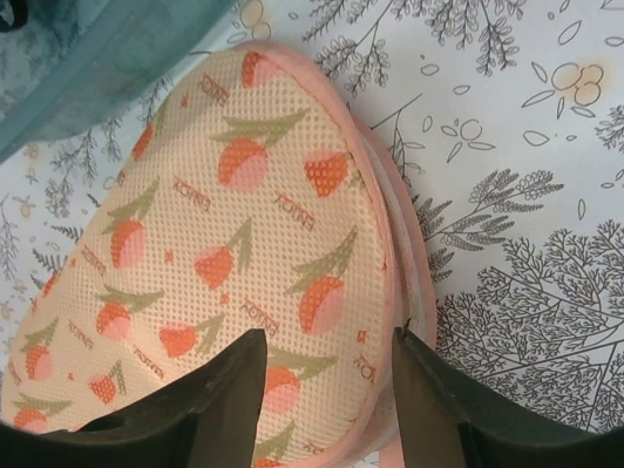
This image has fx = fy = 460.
Which lies nearer to the arm's fingertips, the bag located at (257, 209) or the floral table cover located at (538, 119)?
The bag.
